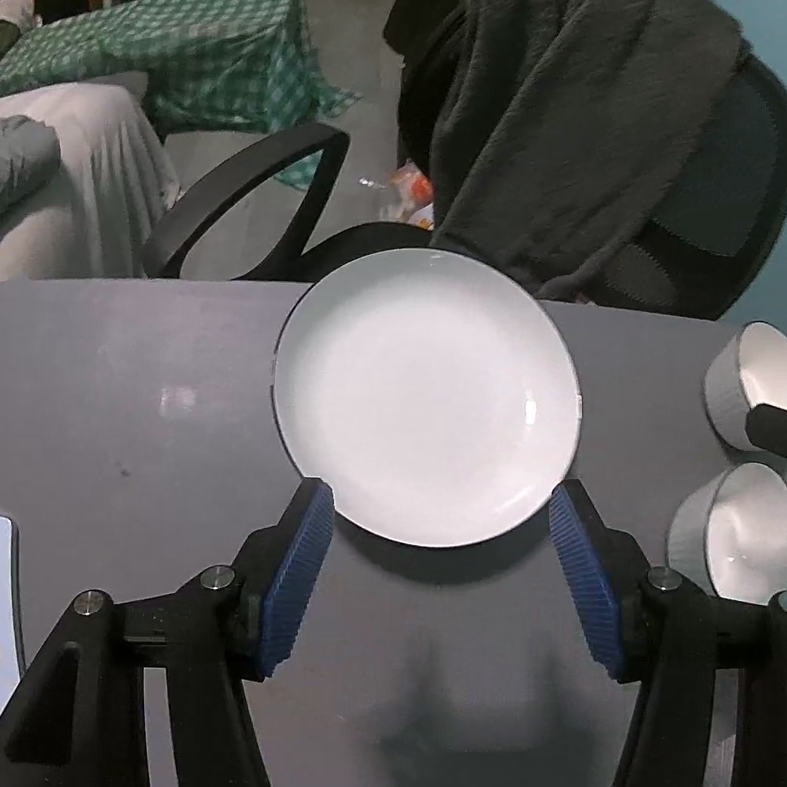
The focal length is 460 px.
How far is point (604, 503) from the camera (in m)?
0.28
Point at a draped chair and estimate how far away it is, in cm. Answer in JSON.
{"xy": [593, 106], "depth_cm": 38.0}
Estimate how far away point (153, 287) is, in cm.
26.3
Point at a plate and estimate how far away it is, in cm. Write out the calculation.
Pixel: (426, 398)
Endpoints: (319, 282), (536, 512)
Apparent size = sqrt((536 - 319)^2 + (512 - 282)^2) = 316 px
Real size ≈ 16.7 cm
Depth = focal length * real size / apparent size = 460 * 16.7 / 316 = 24.3 cm
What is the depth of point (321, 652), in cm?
20.7
